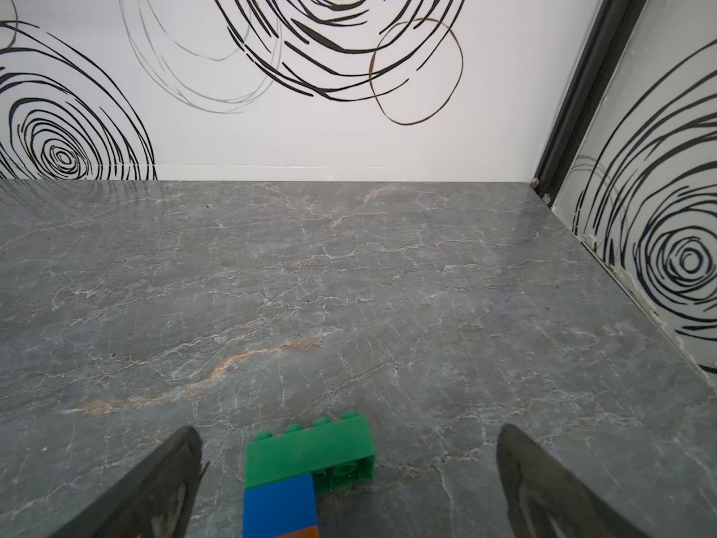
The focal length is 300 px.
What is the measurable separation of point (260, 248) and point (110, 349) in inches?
5.98

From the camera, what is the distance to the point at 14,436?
18.1cm

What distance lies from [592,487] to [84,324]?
0.374 metres

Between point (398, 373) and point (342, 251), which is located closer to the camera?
point (398, 373)

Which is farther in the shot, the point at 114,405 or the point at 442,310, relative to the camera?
the point at 442,310

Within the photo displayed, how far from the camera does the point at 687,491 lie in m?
0.172

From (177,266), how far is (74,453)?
0.165 metres

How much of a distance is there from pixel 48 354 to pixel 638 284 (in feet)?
1.798

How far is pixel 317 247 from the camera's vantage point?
328 mm

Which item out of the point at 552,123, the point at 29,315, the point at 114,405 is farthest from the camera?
the point at 552,123

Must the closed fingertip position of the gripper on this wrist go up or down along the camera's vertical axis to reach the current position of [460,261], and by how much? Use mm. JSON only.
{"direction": "up", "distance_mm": 58}

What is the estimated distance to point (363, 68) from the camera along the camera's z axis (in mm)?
403

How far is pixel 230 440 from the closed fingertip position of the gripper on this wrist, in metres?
0.126

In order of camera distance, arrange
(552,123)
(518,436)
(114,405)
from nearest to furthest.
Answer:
(518,436)
(114,405)
(552,123)

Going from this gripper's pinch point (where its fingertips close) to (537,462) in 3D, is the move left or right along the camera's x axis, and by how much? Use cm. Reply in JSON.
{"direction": "right", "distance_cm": 4.8}

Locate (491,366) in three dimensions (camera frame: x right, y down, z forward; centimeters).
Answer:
(9.7, 6.7, 22.5)

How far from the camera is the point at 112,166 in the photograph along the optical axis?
0.479m

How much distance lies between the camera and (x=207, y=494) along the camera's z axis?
0.162m

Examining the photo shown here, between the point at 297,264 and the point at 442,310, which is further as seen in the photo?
the point at 297,264

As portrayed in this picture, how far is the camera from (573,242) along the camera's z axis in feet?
1.115

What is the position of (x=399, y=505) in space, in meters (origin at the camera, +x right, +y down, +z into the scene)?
(0.021, 0.116, 0.160)

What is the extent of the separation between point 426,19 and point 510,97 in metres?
0.148

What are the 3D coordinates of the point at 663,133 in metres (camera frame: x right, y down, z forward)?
(0.304, -0.126, 0.310)

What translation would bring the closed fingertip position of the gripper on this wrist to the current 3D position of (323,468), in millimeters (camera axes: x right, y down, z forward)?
(-14, 38, 47)

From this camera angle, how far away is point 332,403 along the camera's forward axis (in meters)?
0.201

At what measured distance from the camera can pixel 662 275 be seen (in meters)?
0.306

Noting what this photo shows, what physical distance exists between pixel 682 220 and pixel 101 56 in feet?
2.292
